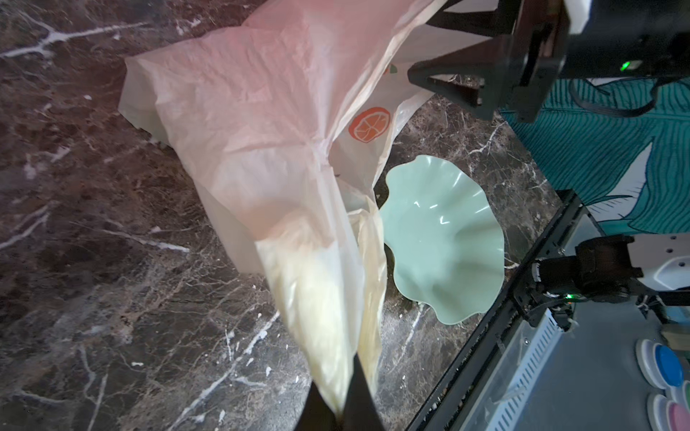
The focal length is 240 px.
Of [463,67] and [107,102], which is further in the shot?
[107,102]

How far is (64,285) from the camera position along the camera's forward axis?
0.759 ft

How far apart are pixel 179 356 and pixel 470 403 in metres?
0.385

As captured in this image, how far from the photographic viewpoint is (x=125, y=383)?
227mm

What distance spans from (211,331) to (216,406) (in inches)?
2.65

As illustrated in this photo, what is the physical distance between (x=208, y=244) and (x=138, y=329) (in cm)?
9.8

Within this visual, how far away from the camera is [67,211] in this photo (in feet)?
0.815

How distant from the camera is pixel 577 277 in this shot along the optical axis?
402 millimetres

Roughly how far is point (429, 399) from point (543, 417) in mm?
219

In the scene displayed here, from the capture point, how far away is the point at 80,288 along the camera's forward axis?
0.770ft

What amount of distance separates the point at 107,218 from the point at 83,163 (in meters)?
0.066

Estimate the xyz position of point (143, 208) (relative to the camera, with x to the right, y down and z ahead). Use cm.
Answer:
(-22.1, 0.0, 27.4)

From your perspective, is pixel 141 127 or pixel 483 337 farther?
pixel 483 337

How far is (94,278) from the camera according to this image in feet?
0.790

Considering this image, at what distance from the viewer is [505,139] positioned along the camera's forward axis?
587 mm

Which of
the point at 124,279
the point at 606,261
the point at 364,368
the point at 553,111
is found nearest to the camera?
the point at 364,368

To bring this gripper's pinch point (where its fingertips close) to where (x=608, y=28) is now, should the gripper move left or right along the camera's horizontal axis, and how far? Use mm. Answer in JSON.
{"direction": "right", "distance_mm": 152}

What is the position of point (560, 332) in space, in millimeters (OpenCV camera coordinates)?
(420, 219, 456)

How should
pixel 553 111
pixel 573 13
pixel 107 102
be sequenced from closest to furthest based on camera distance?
pixel 573 13 → pixel 107 102 → pixel 553 111

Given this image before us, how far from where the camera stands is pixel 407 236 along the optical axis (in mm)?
387

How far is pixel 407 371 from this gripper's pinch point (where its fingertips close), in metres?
0.296

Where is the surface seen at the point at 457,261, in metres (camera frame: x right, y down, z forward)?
(0.195, 0.081, 0.397)

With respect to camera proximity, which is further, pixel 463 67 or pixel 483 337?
pixel 483 337

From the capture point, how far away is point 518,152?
0.591 m

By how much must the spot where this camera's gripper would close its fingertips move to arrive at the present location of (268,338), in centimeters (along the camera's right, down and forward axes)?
(-8.1, 9.0, 18.5)

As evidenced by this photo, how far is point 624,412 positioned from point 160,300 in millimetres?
795

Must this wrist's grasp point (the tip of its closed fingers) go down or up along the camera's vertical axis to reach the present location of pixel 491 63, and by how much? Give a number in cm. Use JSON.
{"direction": "up", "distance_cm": 13.6}
